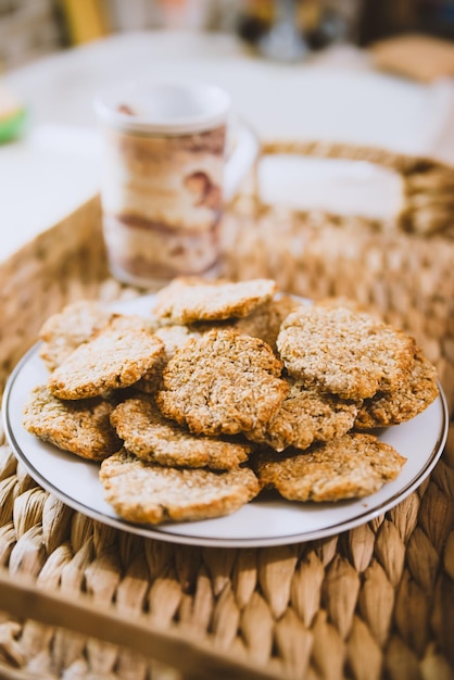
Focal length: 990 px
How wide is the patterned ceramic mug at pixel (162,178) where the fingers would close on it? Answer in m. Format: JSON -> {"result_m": 0.070}
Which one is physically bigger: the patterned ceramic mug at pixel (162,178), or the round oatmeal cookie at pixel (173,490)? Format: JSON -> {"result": "patterned ceramic mug"}
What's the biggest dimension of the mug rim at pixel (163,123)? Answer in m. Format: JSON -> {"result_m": 0.077}
